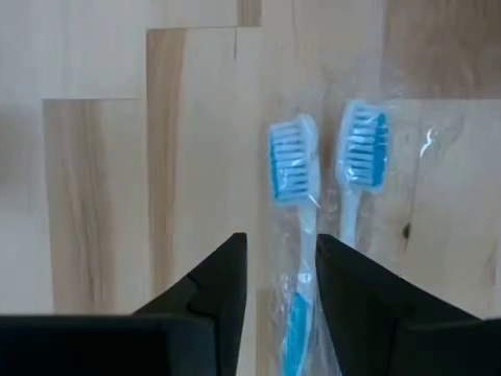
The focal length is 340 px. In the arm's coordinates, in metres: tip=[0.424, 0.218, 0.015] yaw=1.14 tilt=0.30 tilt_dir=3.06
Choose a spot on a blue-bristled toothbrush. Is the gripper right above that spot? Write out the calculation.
Blue-bristled toothbrush: pixel (361, 160)
Where the gripper would land: (283, 233)
Offset right in the picture ≈ 0.025 m
Offset up in the picture ≈ 0.027 m
Picture right, in the arm's axes = (cos(yaw), sin(yaw)) = (cos(1.14), sin(1.14)) = (0.418, 0.909)
Picture up, in the arm's axes = (-sin(yaw), cos(yaw)) = (-0.909, 0.418)
Move = offset right × picture right + offset up × picture up = 0.025 × (0.418, 0.909) + 0.027 × (-0.909, 0.418) = (-0.014, 0.034) m
New position = tip + move = (0.424, 0.218) + (-0.014, 0.034) = (0.410, 0.252) m
Distance to move = √((-0.014)² + 0.034²) = 0.037 m
Lined up (within 0.02 m)? 0.037 ≥ 0.02, so no
